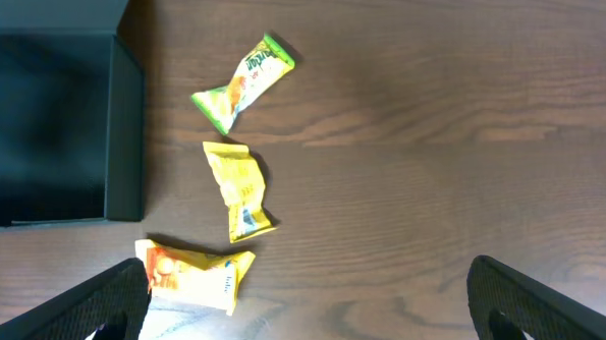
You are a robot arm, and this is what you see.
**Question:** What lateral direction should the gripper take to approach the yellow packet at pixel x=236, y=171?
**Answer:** Left.

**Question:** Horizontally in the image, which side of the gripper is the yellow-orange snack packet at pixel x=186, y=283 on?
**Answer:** Left.

